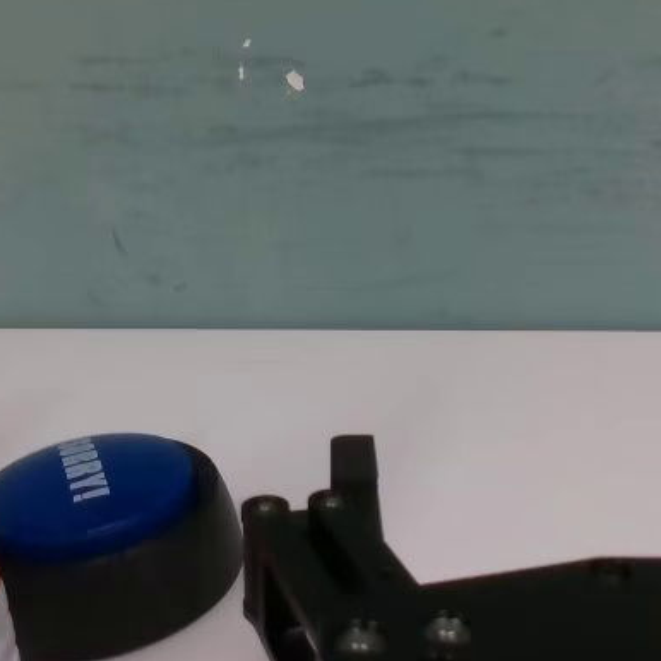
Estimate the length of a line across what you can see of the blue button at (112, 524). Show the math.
Real size ~ 6.9 cm
Endpoints: (91, 436), (143, 647)
Size in the image = sqrt((143 - 91)**2 + (647 - 436)**2) = 217 px
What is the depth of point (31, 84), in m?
0.521
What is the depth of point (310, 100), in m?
0.484
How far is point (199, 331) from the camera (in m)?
0.537
